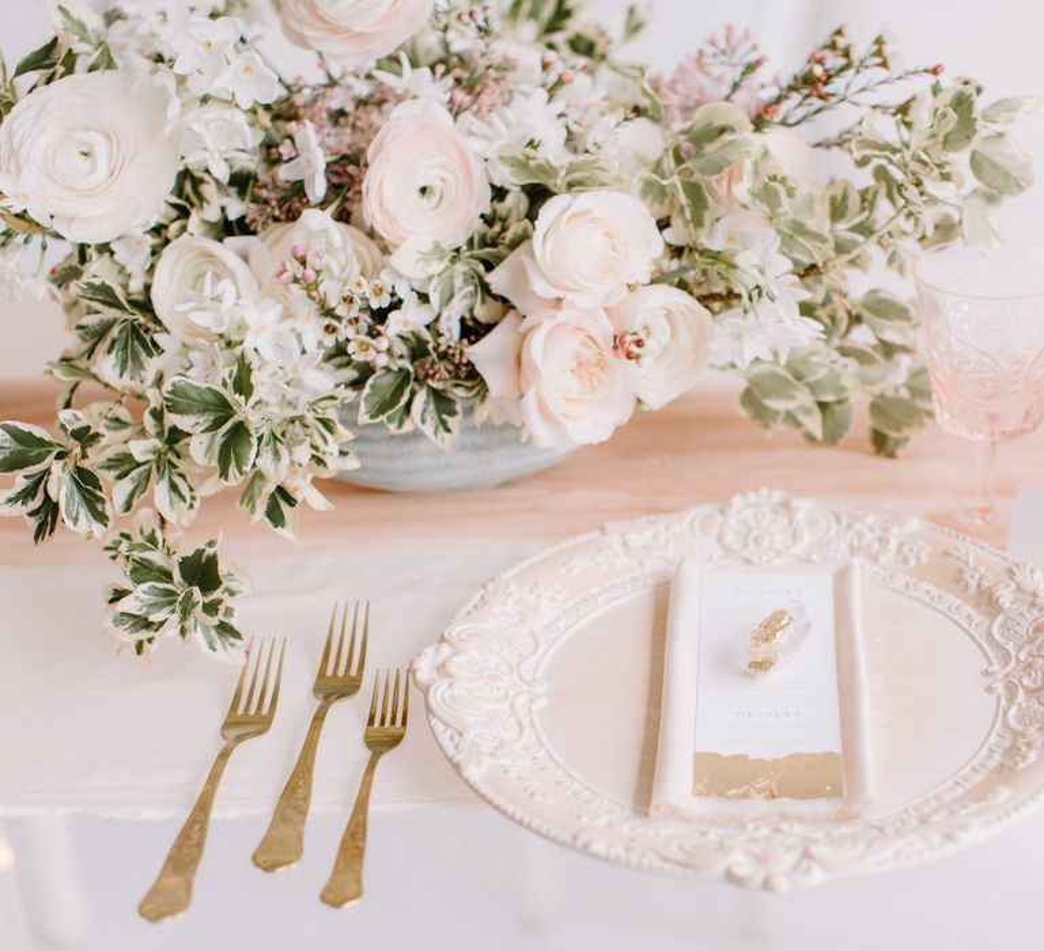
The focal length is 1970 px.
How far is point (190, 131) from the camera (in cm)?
129.2
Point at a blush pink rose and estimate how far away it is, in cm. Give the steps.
Pixel: (559, 374)
Edge pixels: (487, 334), (630, 416)
Size in the image = √((630 - 487)² + (416 - 334)²) = 165 px
Real size ≈ 11.2 cm
Distance = focal length × real size / size in the image = 1970 × 11.2 / 165 = 133.7 cm
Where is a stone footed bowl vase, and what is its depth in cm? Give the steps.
Pixel: (443, 466)
Edge pixels: (337, 477), (571, 450)
Size in the image = √((571 - 337)² + (477 - 450)²) = 236 px
Real size ≈ 17.9 cm
Distance = focal length × real size / size in the image = 1970 × 17.9 / 236 = 149.4 cm
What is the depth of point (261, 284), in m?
1.353
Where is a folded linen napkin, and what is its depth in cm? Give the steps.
Pixel: (772, 711)
Edge pixels: (759, 567), (764, 814)
Size in the image = √((764 - 759)² + (814 - 567)²) = 247 px
Real size ≈ 15.4 cm
Distance = focal length × real size / size in the image = 1970 × 15.4 / 247 = 122.8 cm
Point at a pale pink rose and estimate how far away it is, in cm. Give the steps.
Pixel: (582, 252)
Edge pixels: (494, 288), (654, 222)
Size in the image = √((654 - 494)² + (288 - 222)²) = 173 px
Real size ≈ 11.5 cm
Distance = focal length × real size / size in the image = 1970 × 11.5 / 173 = 131.0 cm
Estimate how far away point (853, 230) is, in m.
1.432
